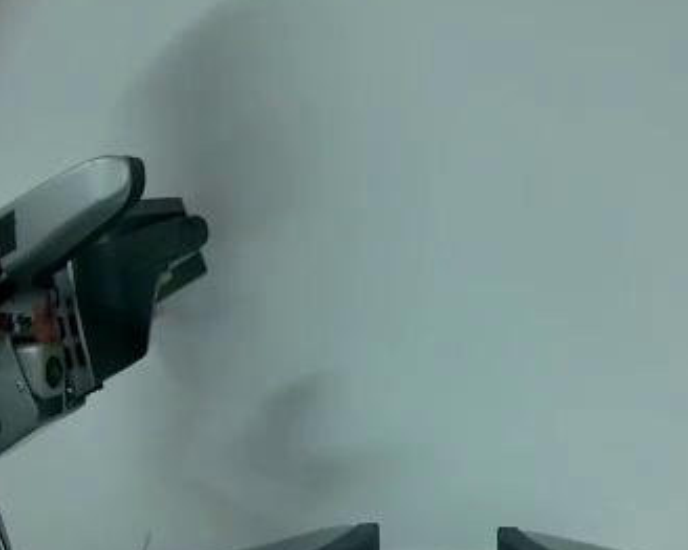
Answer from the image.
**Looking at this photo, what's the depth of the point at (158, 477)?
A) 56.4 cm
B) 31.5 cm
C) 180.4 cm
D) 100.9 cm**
A)

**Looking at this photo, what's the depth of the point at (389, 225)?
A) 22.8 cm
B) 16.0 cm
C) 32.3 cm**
C)

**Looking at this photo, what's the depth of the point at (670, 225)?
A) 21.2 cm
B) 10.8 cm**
A)

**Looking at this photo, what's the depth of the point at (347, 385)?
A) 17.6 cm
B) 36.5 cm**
B)

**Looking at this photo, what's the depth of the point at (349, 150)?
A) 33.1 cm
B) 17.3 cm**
A)

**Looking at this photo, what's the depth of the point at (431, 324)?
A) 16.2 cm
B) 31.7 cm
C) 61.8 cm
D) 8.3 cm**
B)

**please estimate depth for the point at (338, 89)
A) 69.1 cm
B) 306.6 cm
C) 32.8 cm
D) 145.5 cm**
C)

